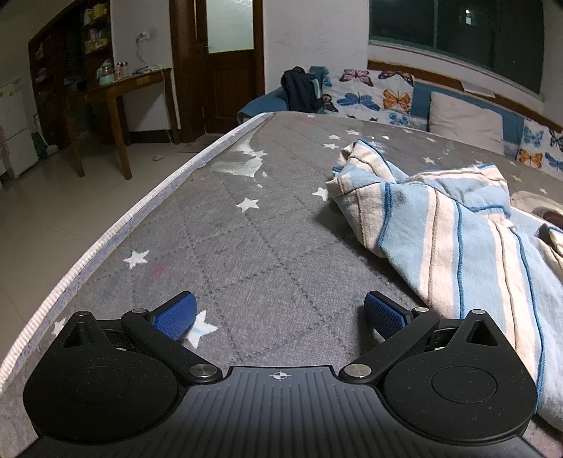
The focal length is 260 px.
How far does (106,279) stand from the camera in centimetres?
17.4

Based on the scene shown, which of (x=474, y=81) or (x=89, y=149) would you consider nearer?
(x=474, y=81)

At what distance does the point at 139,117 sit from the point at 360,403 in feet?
9.730

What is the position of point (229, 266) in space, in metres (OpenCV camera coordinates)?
(-0.038, 0.024, 0.188)

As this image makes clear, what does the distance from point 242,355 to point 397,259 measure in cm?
11.4

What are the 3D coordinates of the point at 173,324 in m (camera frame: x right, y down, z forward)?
(-0.053, 0.044, 0.116)

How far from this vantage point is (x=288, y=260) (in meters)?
0.193

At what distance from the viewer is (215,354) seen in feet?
0.438

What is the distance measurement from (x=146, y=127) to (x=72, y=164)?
3.368 feet

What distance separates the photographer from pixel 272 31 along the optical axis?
1567 millimetres

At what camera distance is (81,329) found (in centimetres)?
7.5

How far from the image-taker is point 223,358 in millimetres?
132

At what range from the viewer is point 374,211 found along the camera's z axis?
18.2cm

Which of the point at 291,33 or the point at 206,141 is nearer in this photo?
the point at 291,33

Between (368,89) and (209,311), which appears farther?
(368,89)

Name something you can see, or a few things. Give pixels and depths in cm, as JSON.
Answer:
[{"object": "grey star-patterned table cover", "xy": [246, 240], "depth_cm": 21.1}, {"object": "crumpled garment", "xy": [454, 229], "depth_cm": 15.8}]

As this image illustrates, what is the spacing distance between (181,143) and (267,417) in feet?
8.709

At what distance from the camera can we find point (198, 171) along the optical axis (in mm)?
313
